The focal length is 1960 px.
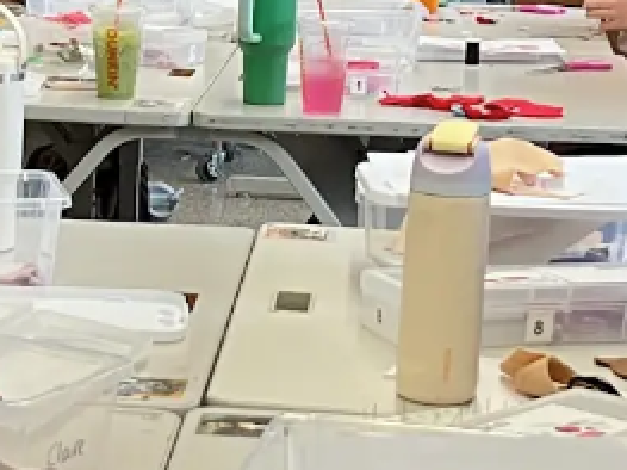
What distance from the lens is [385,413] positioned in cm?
182

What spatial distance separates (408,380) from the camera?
1842mm

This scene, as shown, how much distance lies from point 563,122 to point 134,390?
162cm

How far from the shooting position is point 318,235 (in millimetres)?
2480

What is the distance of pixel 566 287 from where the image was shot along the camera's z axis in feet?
6.76

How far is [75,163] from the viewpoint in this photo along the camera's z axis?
158 inches

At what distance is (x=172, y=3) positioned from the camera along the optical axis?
13.7 feet

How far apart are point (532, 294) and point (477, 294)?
24cm

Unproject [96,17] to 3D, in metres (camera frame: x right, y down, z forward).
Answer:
(-0.40, -0.40, 3.61)

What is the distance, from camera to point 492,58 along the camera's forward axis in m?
3.99

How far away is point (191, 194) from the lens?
18.7 ft

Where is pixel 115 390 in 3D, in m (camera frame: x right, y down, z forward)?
(-0.17, 0.13, 1.66)

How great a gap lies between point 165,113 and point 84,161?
0.24 m

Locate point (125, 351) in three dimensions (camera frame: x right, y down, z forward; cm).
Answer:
(-16, 10, 165)

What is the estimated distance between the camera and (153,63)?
381 cm
